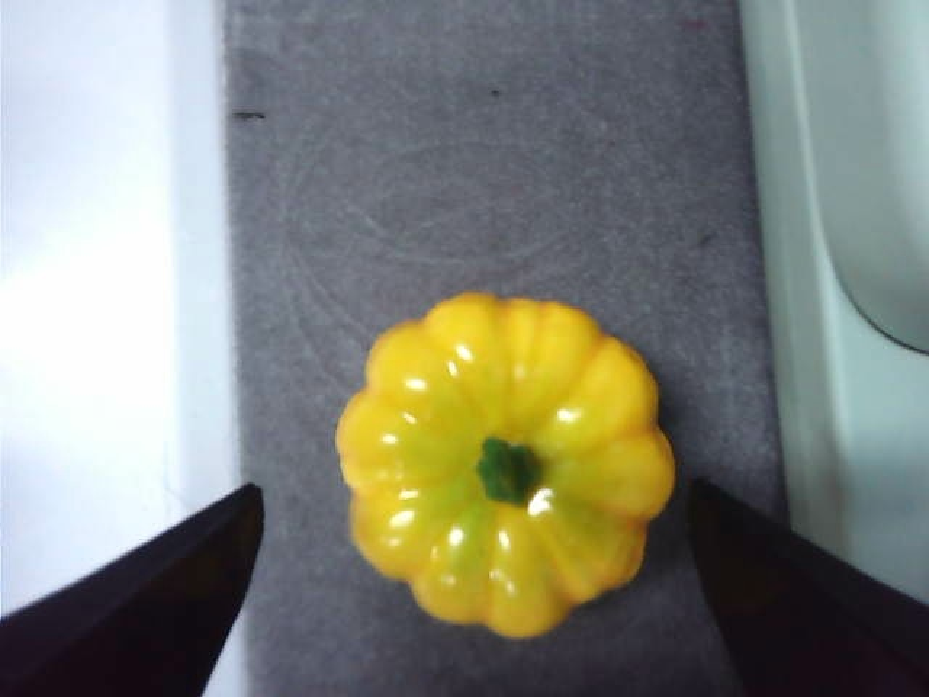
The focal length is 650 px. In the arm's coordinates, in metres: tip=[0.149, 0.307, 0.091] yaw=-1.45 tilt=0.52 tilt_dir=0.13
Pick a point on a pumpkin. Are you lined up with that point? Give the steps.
Pumpkin: at (507, 465)
Where the gripper would land: (480, 496)
Error right in the image ≈ 0.006 m
Error up in the image ≈ 0.006 m
Image right, in the arm's axes = (cos(yaw), sin(yaw)) = (cos(-1.45), sin(-1.45)) = (0.121, -0.993)
Image up, in the arm's axes = (-sin(yaw), cos(yaw)) = (0.993, 0.121)
Move = error right * image right + error up * image up = 0.006 * (0.121, -0.993) + 0.006 * (0.993, 0.121) = (0.007, -0.005) m
New position = tip + move = (0.149, 0.307) + (0.007, -0.005) = (0.156, 0.302) m
Length of the move = sqrt(0.007^2 + (-0.005)^2) = 0.009 m
Lined up (within 0.02 m)? 0.009 < 0.02, so yes
